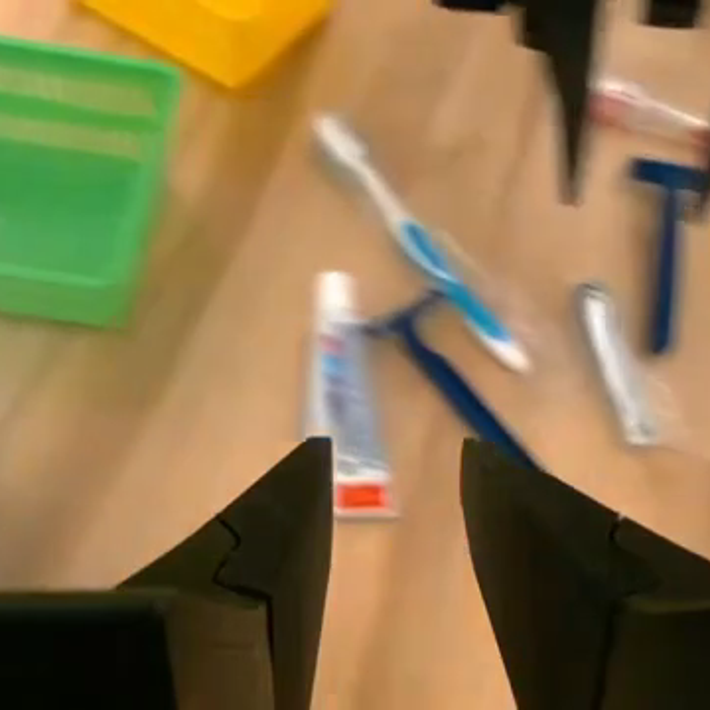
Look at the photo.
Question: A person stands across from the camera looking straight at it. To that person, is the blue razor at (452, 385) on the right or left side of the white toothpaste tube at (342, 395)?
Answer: left

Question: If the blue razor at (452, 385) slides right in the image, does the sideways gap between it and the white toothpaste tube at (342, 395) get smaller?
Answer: no

